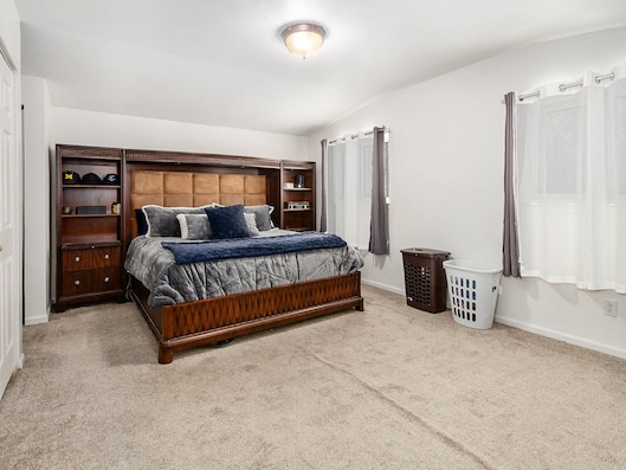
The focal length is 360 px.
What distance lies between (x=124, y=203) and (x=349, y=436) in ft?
11.7

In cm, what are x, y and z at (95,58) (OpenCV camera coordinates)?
(-197, -159, 318)

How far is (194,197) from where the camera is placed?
4.88 m

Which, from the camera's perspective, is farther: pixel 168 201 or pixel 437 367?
pixel 168 201

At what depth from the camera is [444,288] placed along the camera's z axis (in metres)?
3.74

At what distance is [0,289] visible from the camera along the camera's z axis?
77.4 inches

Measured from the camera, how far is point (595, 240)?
106 inches

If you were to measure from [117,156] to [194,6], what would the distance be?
2.17m

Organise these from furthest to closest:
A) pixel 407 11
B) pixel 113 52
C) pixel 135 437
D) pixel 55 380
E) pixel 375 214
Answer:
pixel 375 214 > pixel 113 52 > pixel 407 11 > pixel 55 380 > pixel 135 437

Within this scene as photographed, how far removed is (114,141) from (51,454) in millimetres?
3738

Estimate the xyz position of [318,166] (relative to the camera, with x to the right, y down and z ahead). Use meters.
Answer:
(0.09, -1.09, 5.73)

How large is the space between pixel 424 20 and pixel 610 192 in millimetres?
1839

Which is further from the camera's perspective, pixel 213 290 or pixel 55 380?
pixel 213 290

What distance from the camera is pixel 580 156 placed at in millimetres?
2765

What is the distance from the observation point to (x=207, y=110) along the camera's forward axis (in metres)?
4.54

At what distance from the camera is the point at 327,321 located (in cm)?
341

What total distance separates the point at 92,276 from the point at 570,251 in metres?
4.55

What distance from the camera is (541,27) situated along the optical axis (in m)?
2.79

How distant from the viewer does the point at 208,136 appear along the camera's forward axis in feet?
16.5

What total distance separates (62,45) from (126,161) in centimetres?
134

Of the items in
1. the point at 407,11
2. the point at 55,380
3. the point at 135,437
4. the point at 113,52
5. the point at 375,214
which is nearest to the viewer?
the point at 135,437

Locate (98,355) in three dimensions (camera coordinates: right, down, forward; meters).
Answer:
(-1.59, 0.89, 2.60)
